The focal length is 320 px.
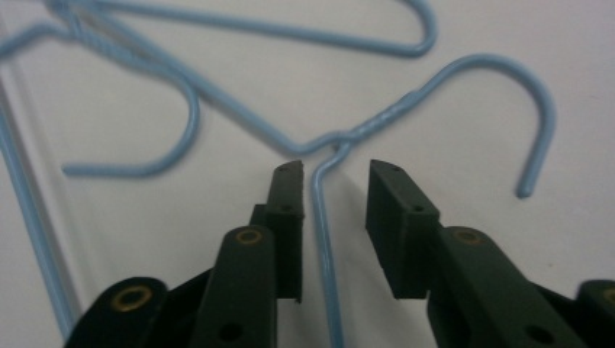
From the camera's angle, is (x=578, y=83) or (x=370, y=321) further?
(x=578, y=83)

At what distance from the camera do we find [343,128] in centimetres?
13.2

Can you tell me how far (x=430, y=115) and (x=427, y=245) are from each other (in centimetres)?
7.8

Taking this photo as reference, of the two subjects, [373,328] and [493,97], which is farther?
[493,97]

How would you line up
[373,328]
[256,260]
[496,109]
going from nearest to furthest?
[256,260] → [373,328] → [496,109]

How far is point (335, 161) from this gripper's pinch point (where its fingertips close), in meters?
0.021

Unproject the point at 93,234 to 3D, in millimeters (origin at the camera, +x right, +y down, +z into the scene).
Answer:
(-86, 24, 126)

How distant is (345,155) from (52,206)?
124mm

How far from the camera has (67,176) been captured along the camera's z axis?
0.134m

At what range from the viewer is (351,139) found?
0.130m

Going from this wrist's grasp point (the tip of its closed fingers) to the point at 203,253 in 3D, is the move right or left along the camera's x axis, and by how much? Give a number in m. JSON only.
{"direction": "left", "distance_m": 0.049}

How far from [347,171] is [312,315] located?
56 mm

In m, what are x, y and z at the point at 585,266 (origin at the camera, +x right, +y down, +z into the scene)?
(0.101, 0.033, 0.113)

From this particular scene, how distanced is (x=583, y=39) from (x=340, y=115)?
113mm

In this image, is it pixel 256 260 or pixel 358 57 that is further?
pixel 358 57

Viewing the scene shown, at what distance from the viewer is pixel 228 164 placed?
131 mm

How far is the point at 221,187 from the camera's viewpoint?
5.04 inches

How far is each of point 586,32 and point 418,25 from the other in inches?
2.87

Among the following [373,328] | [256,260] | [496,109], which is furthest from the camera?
[496,109]

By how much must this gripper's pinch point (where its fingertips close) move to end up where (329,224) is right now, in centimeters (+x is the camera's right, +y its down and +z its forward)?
(0.0, 1.1, 0.9)

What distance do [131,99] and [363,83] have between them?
10.4cm

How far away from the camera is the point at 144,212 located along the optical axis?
12.7 cm

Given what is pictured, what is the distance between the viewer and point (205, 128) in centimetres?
13.6

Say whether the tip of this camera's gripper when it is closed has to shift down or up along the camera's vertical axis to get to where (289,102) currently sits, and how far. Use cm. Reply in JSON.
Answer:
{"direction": "up", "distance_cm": 4.0}

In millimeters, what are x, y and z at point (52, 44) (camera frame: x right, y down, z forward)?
(-123, -64, 152)

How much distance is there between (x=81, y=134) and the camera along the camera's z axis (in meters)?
0.139

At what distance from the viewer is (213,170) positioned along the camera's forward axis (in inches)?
5.13
